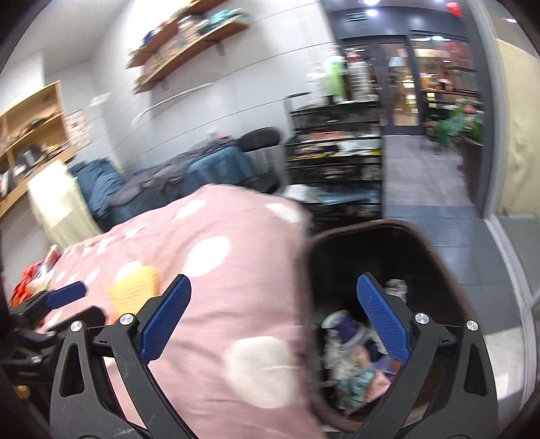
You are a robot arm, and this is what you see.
**Question:** In this photo, does the bin at [338, 250] lie less than 700 millimetres from the point the shot was taken from? Return a boolean.
**Answer:** true

**Question:** In this photo, does the spot at [418, 196] lie less than 900 millimetres from the point the shot was taken from? Return a boolean.
**Answer:** false

**Question:** In this photo, does the spot at [195, 319] lie less than 72 millimetres from the point the shot was taken from? Return a boolean.
**Answer:** false

**Question:** In this photo, does the spot at [147, 99] lie less than 3000 millimetres from the point the shot was taken from? Return a boolean.
**Answer:** true

**Question:** In this photo, does the spot at [171, 180] lie less than 2000 millimetres from the point the shot was taken from? Return a boolean.
**Answer:** true

**Question:** In this photo, does the spot at [224, 349] lie less than 300 millimetres from the point the shot was taken from? Return a boolean.
**Answer:** true

